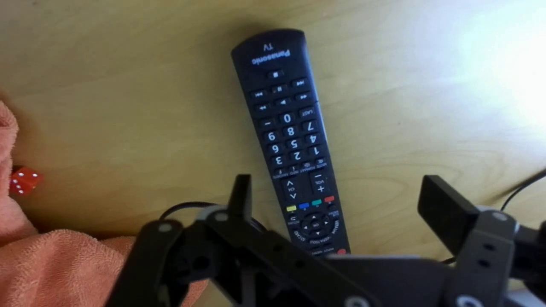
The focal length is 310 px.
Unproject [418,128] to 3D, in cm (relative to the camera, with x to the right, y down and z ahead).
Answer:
(12.7, -2.3, 27.7)

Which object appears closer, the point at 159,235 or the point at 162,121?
the point at 159,235

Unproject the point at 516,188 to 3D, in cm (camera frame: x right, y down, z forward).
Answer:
(24.3, 3.5, 31.6)

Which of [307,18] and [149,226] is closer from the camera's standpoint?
[149,226]

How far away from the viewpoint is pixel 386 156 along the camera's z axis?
28.9 cm

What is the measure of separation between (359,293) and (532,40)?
284 mm

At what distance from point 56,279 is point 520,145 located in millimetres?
415

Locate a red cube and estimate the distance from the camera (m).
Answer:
[25,179], 0.260 m

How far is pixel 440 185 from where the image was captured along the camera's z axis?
14.2 cm

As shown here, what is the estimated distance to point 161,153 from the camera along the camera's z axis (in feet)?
0.89

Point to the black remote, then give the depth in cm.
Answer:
[290, 137], 24.6 cm

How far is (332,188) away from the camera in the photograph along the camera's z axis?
0.883ft

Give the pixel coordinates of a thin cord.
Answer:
[188,205]

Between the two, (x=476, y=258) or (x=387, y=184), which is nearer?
(x=476, y=258)

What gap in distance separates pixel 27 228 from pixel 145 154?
0.375 ft

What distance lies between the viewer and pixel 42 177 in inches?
10.53

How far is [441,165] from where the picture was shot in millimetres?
298

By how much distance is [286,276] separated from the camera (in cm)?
7.9

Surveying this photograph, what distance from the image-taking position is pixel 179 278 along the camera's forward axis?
0.352 ft

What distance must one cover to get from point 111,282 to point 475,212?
27.4 cm
